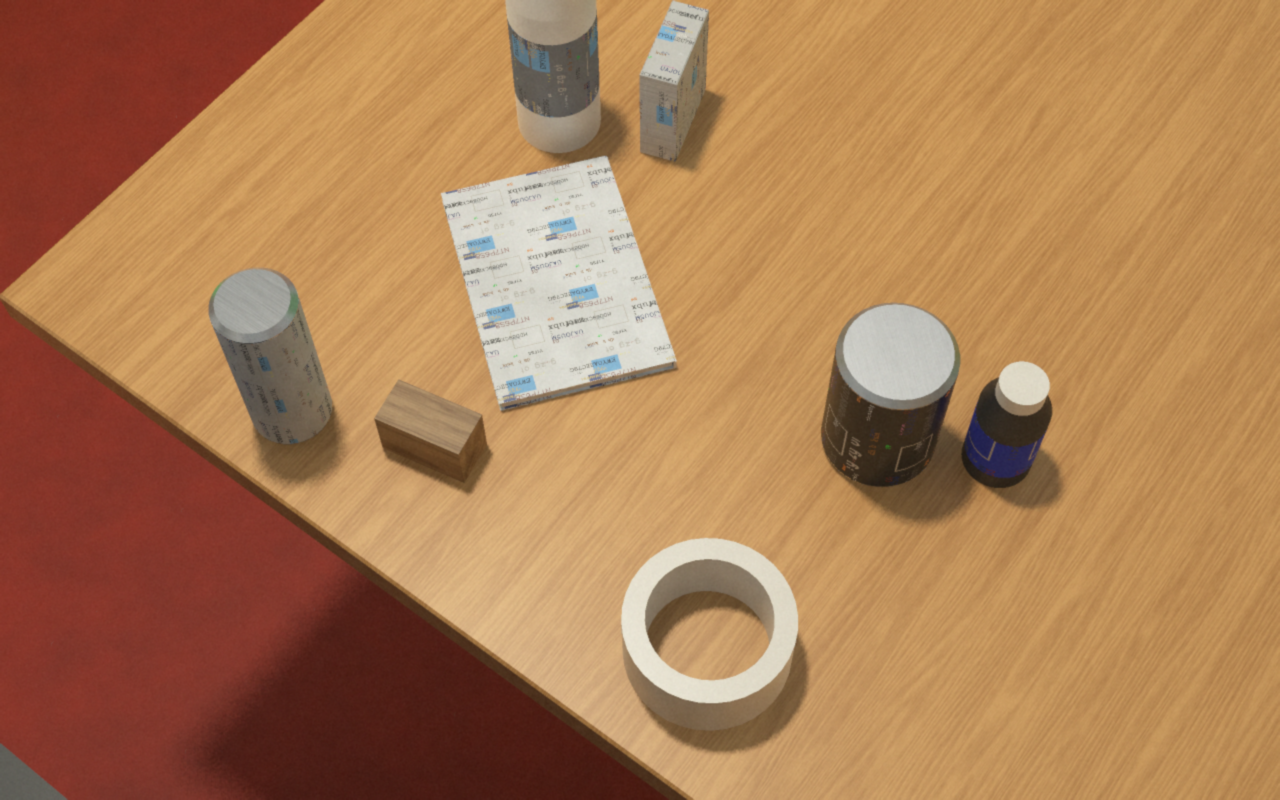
Q1. From where this photo was taken, how far away is the block at (x=431, y=430) (m)?
A1. 1.084

Q2. What's the depth to the can at (x=271, y=354) (m)?
A2. 1.025

Q3. Distance of the book at (x=556, y=283) from camera < 0.6 m? True or false?
A3. False

